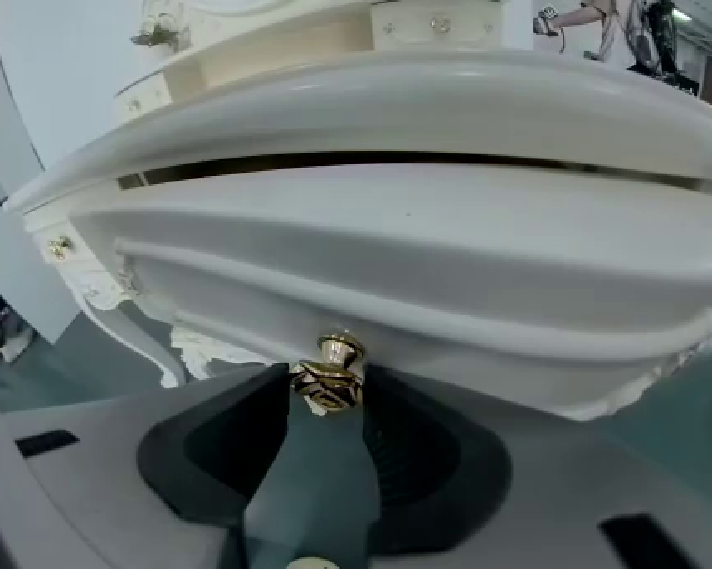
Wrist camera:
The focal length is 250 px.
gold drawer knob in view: YES
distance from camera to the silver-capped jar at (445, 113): no silver-capped jar in view
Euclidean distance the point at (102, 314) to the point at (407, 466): 0.703 m
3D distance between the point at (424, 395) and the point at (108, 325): 0.723 m
